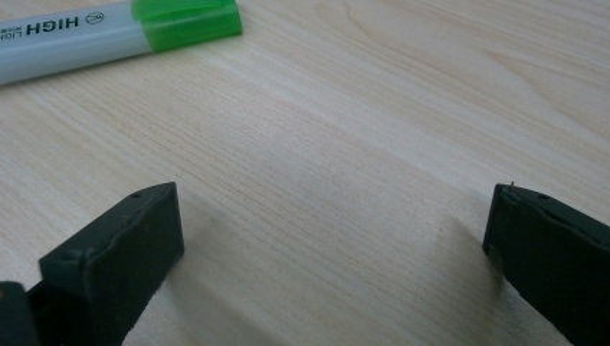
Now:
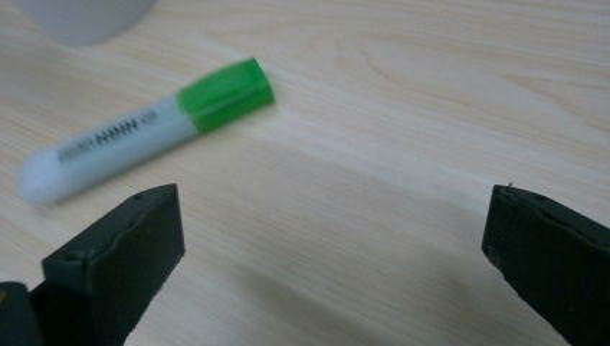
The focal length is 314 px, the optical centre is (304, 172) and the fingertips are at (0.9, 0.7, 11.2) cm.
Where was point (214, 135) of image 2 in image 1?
[168, 55]
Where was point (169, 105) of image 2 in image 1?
[119, 10]
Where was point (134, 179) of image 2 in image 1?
[68, 87]
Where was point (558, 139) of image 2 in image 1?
[525, 117]
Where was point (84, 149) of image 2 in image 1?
[7, 37]
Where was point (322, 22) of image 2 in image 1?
out of view
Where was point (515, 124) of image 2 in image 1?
[485, 97]
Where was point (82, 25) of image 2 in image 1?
out of view
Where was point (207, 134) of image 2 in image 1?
[160, 54]
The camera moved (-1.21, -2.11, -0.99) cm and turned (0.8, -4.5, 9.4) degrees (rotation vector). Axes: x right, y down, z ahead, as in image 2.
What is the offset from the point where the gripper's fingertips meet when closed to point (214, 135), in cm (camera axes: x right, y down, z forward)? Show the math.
Same point in image 1: (168, 55)
Lens distortion: small
With the camera's turn undone = (168, 55) rotated by (-0.8, 4.5, -9.4) degrees = (181, 84)
Shift in y = 84 − 135 = -51 px
Pixels from centre = 84 − 172 = -88 px
Depth = (focal length × move down − pixels from centre × move ahead) ÷ shift = (314 × (-2.11) − (-88) × (-0.99)) ÷ (-51) = (-662.54 − 87.12) ÷ (-51) = -749.66 ÷ (-51) = 14.7 cm
Right of the camera = (x − centre x) × depth ÷ focal length = (214 − 304) × 14.7 ÷ 314 = -4.2 cm
Down from the camera = (y − centre y) × depth ÷ focal length = (135 − 172) × 14.7 ÷ 314 = -1.7 cm
Offset = (right, down, depth) − fingertips = (-4.2, -1.7, 14.7) − (0.9, 0.7, 11.2) = (-5.1, -2.4, 3.5) cm
If I closed now, would that point be between the fingertips? no
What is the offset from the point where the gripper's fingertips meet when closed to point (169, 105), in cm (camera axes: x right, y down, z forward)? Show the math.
Same point in image 1: (119, 10)
Lens distortion: small
With the camera's turn undone = (119, 10) rotated by (-0.8, 4.5, -9.4) degrees = (130, 51)
Shift in y = 51 − 105 = -54 px
Pixels from centre = 51 − 172 = -121 px
Depth = (focal length × move down − pixels from centre × move ahead) ÷ shift = (314 × (-2.11) − (-121) × (-0.99)) ÷ (-54) = (-662.54 − 119.79) ÷ (-54) = -782.33 ÷ (-54) = 14.5 cm
Right of the camera = (x − centre x) × depth ÷ focal length = (169 − 304) × 14.5 ÷ 314 = -6.2 cm
Down from the camera = (y − centre y) × depth ÷ focal length = (105 − 172) × 14.5 ÷ 314 = -3.1 cm
Offset = (right, down, depth) − fingertips = (-6.2, -3.1, 14.5) − (0.9, 0.7, 11.2) = (-7.1, -3.8, 3.3) cm
If I closed now, would that point be between the fingertips? no
